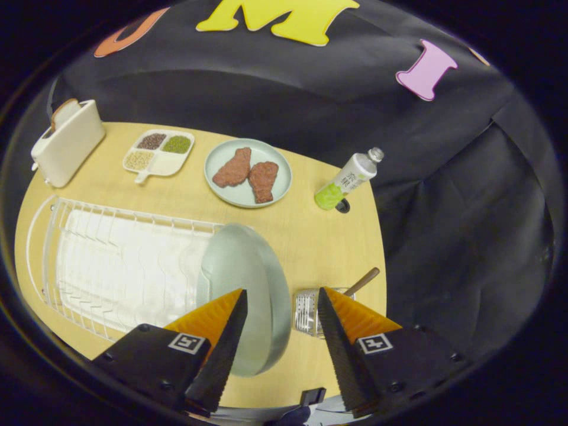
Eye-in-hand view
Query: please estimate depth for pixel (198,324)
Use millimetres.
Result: 84
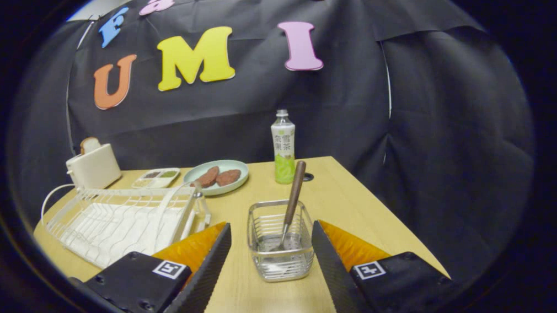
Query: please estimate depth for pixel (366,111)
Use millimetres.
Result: 707
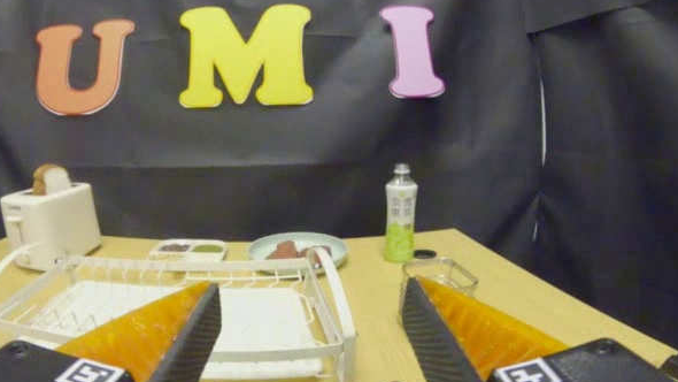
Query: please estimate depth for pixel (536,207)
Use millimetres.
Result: 1053
